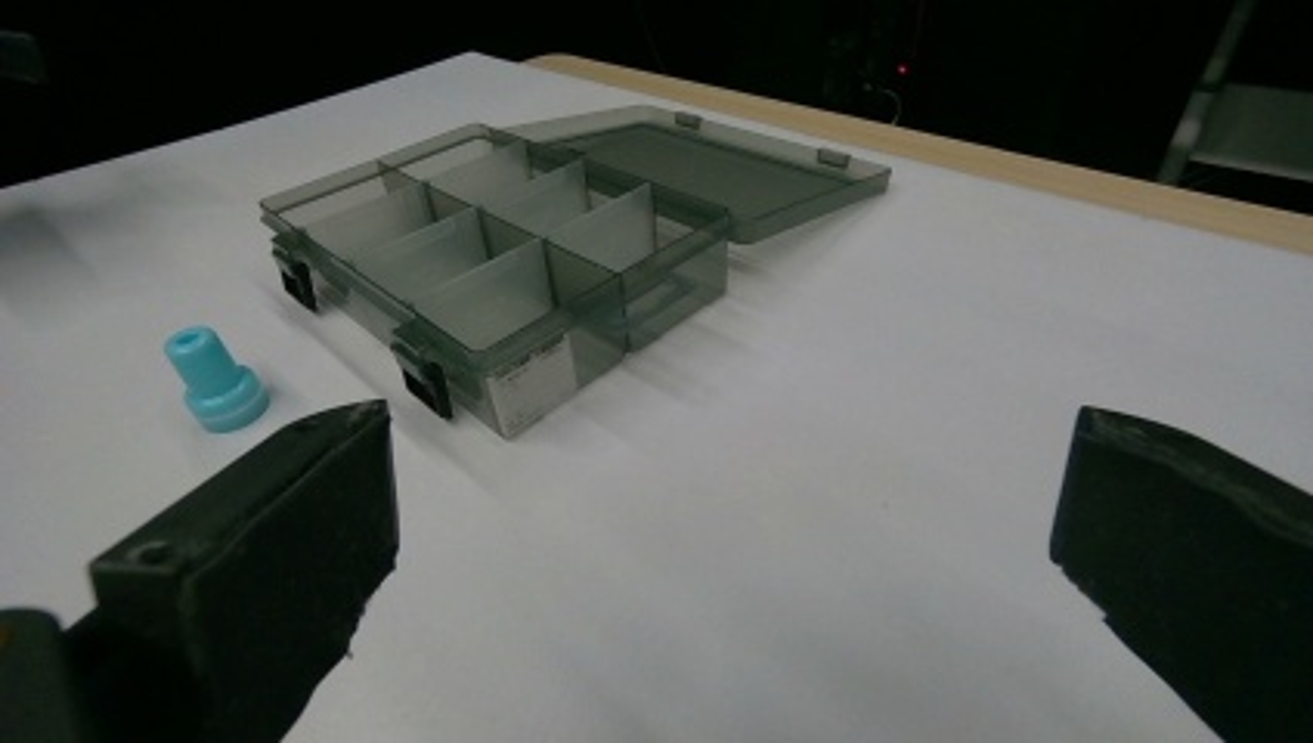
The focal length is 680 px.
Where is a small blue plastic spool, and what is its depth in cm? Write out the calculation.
Position in the image: (224, 394)
Endpoints: (191, 329), (240, 426)
Span in pixels = sqrt((240 - 191)**2 + (426 - 329)**2) = 109 px
Actual span ~ 4.1 cm
Distance from the camera = focal length * actual span / span in pixels = 680 * 4.1 / 109 = 25.6 cm
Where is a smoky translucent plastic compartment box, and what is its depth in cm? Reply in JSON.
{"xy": [518, 249], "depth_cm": 27.3}
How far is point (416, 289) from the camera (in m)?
0.301
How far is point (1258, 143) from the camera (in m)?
1.175
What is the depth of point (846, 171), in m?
0.389
